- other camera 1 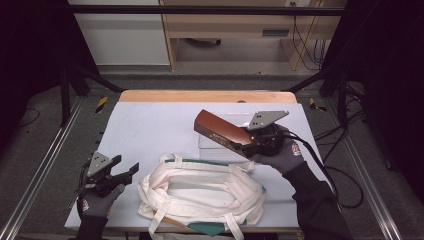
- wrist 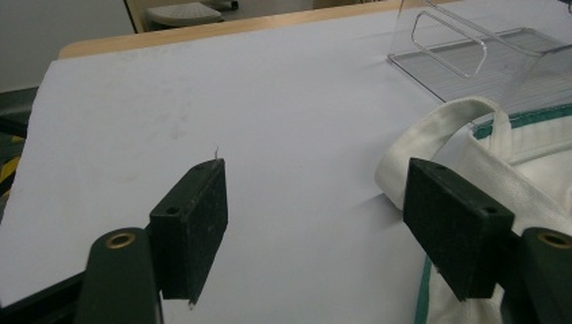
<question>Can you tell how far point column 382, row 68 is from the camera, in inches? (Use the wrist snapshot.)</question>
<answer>13.4</answer>
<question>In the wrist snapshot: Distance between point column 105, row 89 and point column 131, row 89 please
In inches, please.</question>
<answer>1.1</answer>
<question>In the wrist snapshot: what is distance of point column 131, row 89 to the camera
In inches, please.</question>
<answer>11.8</answer>
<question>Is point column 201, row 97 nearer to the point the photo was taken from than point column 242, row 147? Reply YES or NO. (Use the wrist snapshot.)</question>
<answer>NO</answer>
